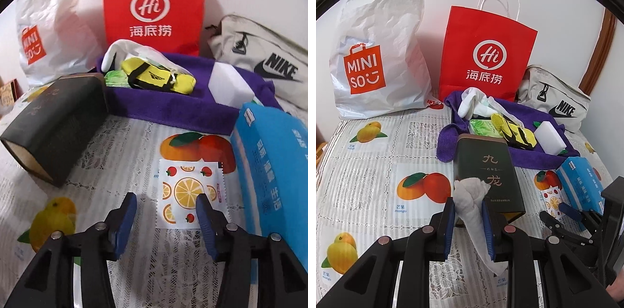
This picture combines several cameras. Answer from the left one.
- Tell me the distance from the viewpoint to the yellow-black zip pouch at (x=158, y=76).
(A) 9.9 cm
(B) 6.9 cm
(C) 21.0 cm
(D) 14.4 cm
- C
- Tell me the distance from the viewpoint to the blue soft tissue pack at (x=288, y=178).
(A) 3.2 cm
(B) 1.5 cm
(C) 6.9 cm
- C
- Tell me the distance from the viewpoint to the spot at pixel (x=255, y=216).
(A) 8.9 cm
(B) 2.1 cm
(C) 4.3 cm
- A
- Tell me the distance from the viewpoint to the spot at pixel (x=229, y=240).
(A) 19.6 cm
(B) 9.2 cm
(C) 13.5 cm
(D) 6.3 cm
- D
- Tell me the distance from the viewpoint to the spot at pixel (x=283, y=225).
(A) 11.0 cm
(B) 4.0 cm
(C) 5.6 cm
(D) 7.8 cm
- C
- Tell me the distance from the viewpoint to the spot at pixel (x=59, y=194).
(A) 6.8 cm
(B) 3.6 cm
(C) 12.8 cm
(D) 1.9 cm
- C
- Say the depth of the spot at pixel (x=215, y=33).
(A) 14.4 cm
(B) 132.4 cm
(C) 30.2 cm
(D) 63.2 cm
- C
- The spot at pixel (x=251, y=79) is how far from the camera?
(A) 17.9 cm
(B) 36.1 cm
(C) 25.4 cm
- C
